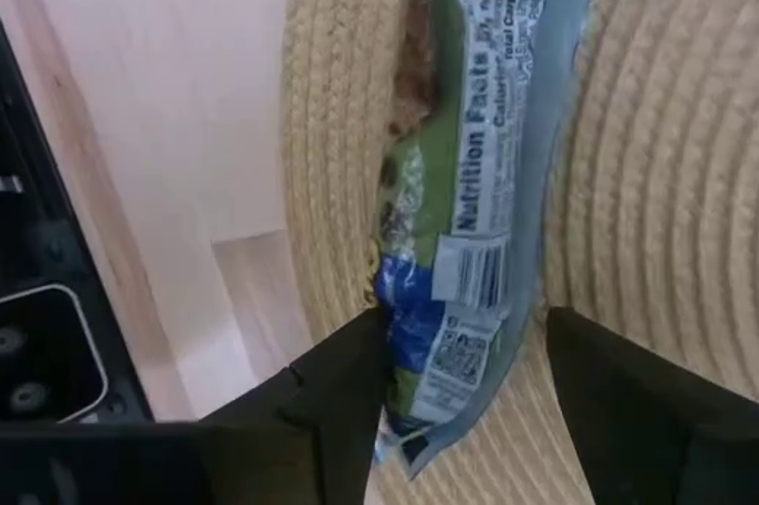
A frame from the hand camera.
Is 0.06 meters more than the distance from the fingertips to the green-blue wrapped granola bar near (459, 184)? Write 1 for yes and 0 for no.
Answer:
1
